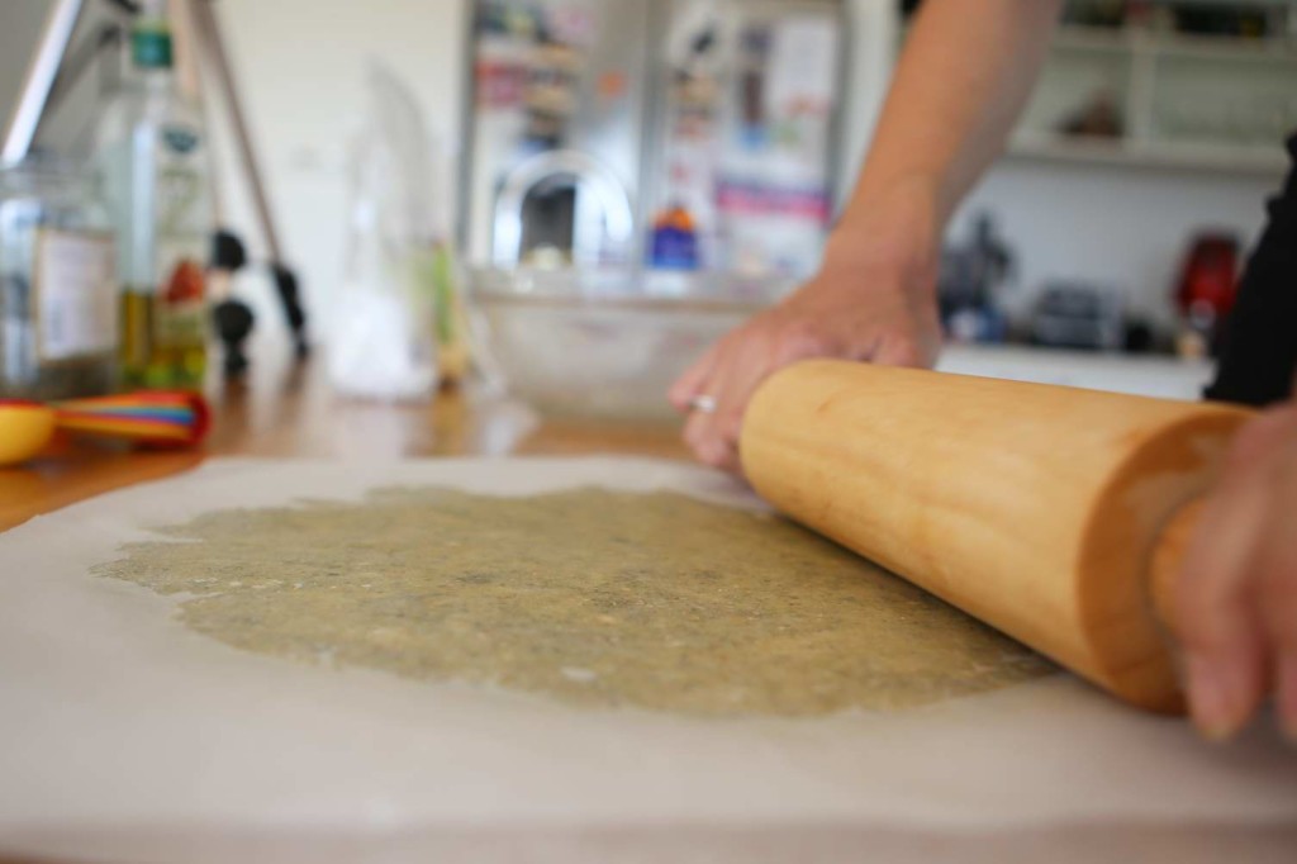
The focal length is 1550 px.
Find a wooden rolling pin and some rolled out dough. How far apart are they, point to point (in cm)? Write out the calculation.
Wooden rolling pin: at (1002, 501), depth ≈ 50.7 cm
Rolled out dough: at (576, 598), depth ≈ 52.8 cm
Offset across the image ≈ 14.5 cm
Depth offset = 52.8 − 50.7 = 2.1 cm
Straight-line distance = √(offset across the image² + depth offset²) = √(14.5² + 2.1²) = 14.7 cm
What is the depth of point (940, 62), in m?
0.679
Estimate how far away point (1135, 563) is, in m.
0.489
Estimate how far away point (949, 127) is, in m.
0.678
